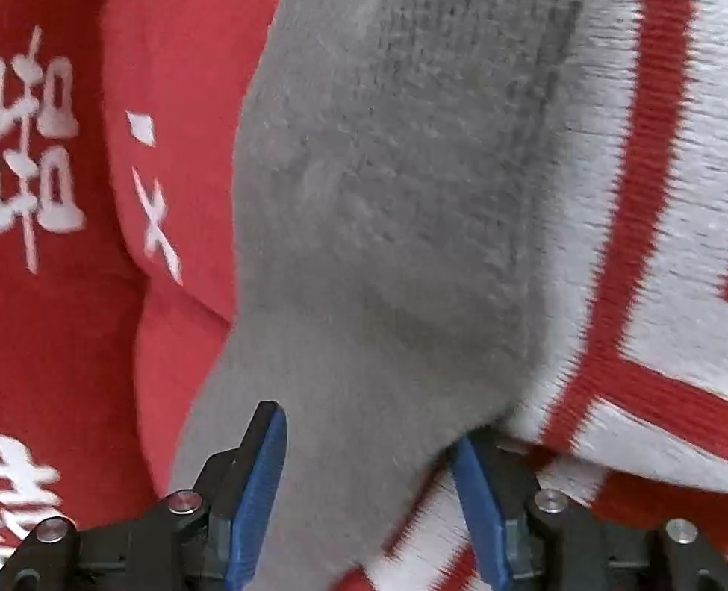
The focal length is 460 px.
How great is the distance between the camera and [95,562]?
0.06 m

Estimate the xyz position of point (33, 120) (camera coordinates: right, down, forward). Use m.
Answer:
(-0.294, -0.157, 0.311)

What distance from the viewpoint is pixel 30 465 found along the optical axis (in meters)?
0.34

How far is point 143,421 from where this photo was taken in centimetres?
43.8

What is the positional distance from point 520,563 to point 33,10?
1.629 feet

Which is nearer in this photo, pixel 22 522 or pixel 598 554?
pixel 598 554

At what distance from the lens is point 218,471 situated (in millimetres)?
88

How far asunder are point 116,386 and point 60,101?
0.934ft

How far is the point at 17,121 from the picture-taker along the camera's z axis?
0.987 ft

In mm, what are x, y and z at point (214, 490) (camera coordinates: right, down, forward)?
(-29, 38, 81)

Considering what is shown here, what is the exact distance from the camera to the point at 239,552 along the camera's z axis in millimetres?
69

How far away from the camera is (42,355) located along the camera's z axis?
0.35 m

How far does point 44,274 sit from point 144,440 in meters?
0.21

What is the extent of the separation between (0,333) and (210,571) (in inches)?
15.90

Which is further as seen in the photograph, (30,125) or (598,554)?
(30,125)

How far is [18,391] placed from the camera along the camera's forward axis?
1.105 feet

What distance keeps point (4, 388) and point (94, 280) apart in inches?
5.58

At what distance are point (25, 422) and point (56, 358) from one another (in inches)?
2.91

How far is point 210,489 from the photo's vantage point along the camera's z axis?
82 mm

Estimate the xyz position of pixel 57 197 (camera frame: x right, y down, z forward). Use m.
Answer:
(-0.277, -0.089, 0.343)
